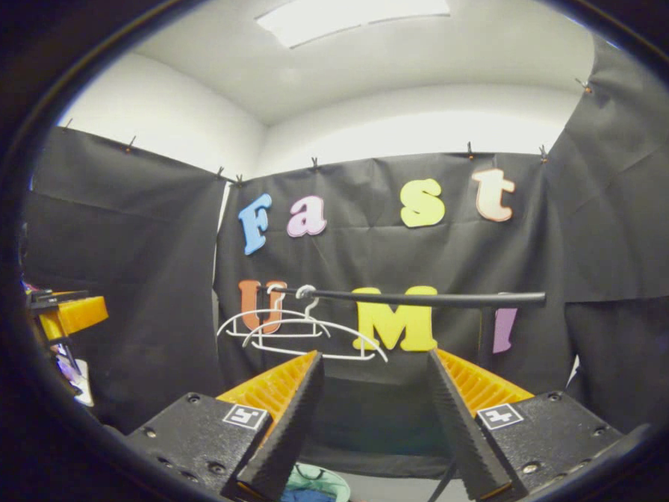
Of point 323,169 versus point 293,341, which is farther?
point 323,169

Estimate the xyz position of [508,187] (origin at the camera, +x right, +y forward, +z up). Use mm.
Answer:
(757, 820, 339)

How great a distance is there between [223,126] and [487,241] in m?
2.408

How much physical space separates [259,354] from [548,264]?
4.562ft

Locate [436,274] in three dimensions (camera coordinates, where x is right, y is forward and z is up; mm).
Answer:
(390, 855, -102)

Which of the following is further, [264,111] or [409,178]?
[264,111]

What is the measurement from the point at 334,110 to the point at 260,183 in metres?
1.195

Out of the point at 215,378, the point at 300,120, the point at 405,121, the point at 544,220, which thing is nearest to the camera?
the point at 544,220

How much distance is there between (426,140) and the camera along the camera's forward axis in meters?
1.421

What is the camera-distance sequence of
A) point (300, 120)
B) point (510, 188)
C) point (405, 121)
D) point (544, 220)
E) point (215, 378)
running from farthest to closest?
point (300, 120), point (405, 121), point (215, 378), point (510, 188), point (544, 220)

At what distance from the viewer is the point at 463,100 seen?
1.410 meters

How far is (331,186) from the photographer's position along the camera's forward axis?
116.6 cm

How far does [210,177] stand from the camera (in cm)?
128.3

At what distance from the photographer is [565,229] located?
0.617m

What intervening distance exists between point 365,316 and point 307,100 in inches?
87.21

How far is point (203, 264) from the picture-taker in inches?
44.81

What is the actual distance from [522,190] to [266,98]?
7.490ft

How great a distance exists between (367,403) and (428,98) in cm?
244.6

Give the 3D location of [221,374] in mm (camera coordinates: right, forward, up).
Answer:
(-654, 1036, -737)

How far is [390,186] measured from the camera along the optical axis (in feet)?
3.444

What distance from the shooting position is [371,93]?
1.794 metres

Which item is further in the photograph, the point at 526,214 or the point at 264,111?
the point at 264,111

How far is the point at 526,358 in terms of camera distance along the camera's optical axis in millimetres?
596
